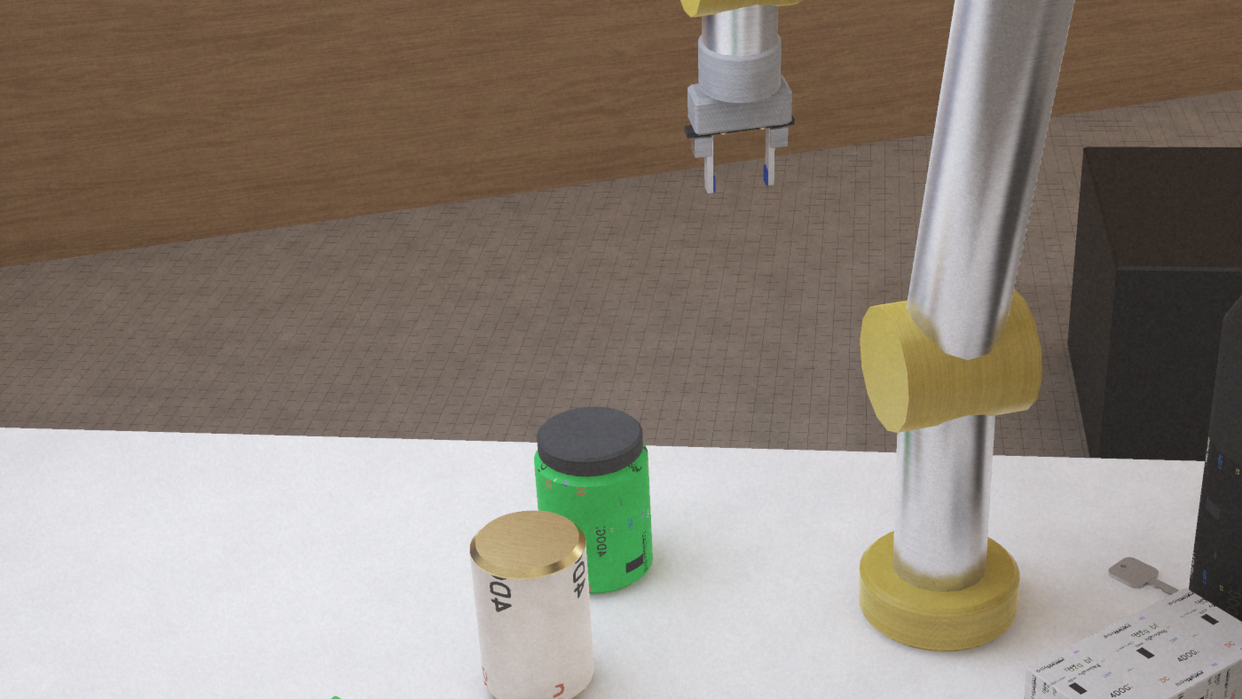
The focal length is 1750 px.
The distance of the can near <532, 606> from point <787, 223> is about 2.24 meters.
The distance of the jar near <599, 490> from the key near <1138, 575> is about 0.38 meters.
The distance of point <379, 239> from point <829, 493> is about 2.07 meters.
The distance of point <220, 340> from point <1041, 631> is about 2.03 meters.
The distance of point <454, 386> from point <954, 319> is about 1.78 meters.
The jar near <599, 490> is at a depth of 1.19 meters.
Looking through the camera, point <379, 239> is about 3.29 meters away.
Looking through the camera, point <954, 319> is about 1.06 meters away.
